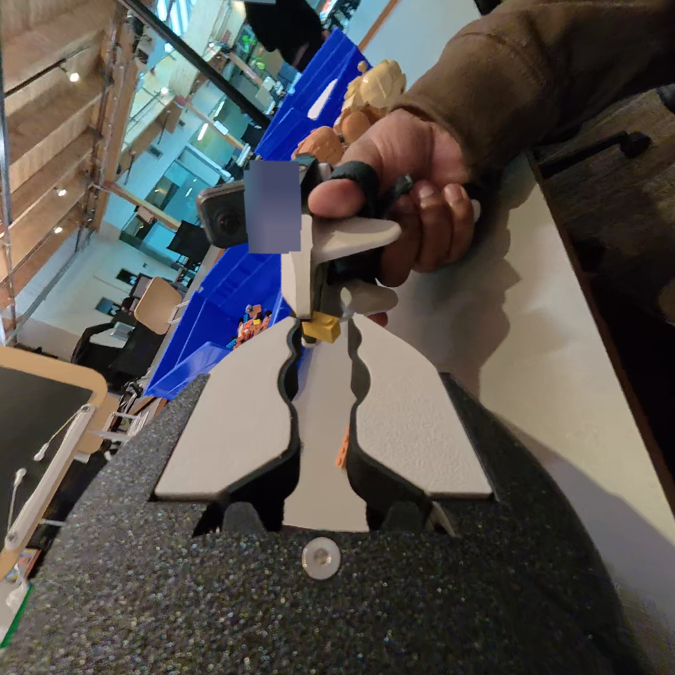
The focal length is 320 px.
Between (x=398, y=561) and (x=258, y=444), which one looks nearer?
(x=398, y=561)

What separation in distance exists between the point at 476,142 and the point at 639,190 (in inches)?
45.61

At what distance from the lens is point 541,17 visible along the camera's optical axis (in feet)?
0.613

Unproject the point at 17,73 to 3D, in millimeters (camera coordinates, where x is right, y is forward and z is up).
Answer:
(-3552, 3376, 2897)

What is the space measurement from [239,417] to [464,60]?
0.245 metres

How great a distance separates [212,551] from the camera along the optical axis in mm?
49

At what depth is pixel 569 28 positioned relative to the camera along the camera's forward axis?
0.184 m

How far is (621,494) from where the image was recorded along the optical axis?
118mm

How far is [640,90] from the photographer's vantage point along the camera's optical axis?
0.217 meters

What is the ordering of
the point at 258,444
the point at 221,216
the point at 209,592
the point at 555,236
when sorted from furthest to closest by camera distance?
1. the point at 221,216
2. the point at 555,236
3. the point at 258,444
4. the point at 209,592

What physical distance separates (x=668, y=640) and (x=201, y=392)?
0.155m

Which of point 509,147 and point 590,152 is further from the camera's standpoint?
point 590,152

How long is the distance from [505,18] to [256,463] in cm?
27.1

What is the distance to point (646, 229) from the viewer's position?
91.8 centimetres

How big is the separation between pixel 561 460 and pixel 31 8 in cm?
602.3

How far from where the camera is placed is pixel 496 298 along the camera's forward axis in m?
0.197

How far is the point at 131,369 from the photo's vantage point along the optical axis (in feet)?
7.521

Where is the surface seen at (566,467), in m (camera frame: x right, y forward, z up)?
(0.093, 0.133, -0.054)

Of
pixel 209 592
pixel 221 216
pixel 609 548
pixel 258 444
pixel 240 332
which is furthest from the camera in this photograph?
pixel 240 332

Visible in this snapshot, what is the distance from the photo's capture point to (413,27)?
0.815 meters

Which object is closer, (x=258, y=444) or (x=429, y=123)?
(x=258, y=444)

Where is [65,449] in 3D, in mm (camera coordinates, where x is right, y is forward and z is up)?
(-445, 489, -184)

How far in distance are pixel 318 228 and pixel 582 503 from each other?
163mm
